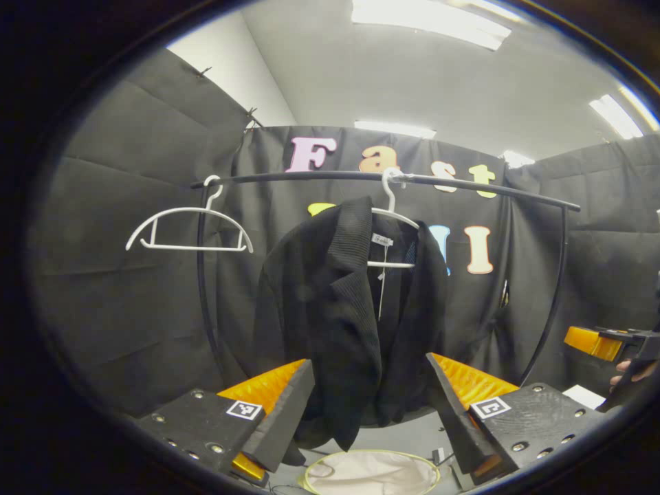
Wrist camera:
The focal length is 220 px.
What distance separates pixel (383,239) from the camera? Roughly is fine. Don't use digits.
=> four hundred sixteen millimetres
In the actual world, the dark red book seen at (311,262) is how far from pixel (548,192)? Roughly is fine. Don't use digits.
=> not in view
